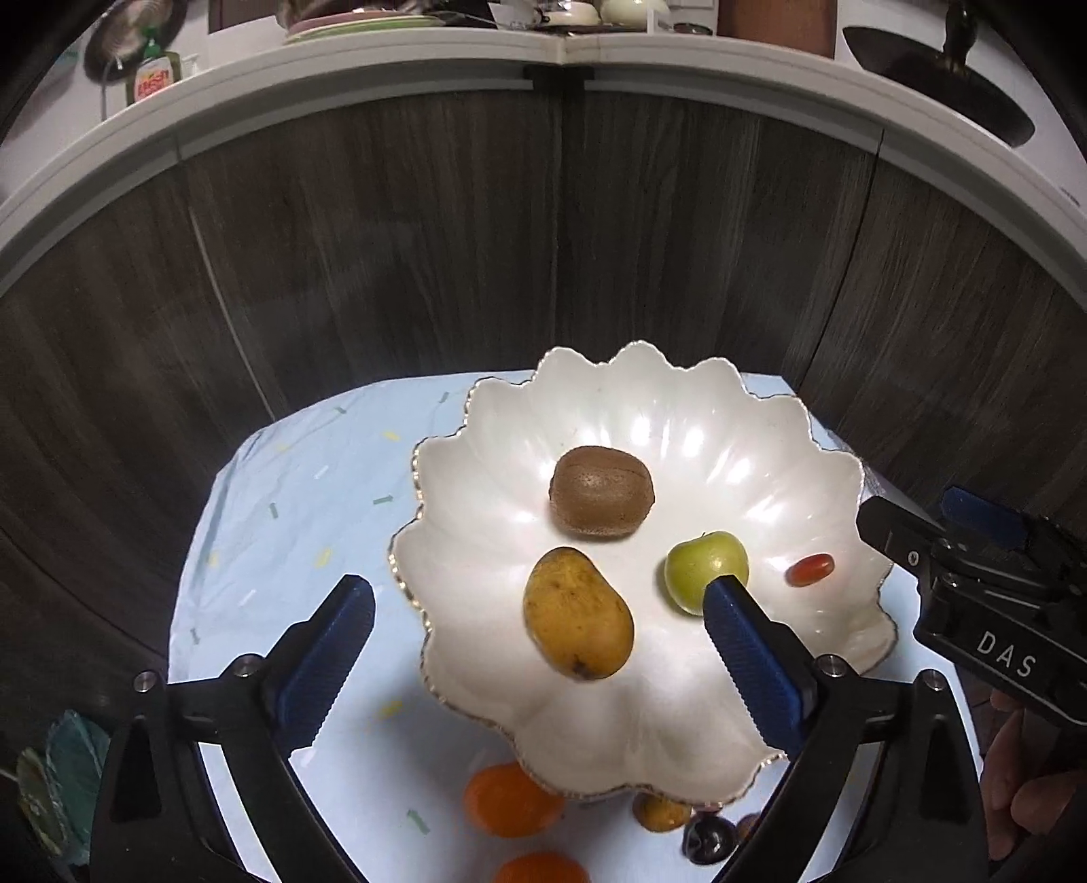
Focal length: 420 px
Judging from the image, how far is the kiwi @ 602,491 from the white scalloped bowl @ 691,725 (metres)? 0.137 m.
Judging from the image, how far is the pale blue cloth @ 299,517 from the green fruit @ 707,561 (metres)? 0.268 m.
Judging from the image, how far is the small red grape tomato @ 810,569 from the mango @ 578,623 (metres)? 0.153 m.
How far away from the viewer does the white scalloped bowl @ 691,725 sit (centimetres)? 17.3 cm.
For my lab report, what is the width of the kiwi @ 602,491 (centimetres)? 6.2 cm.
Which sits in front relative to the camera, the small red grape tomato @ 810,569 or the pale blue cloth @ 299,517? The small red grape tomato.
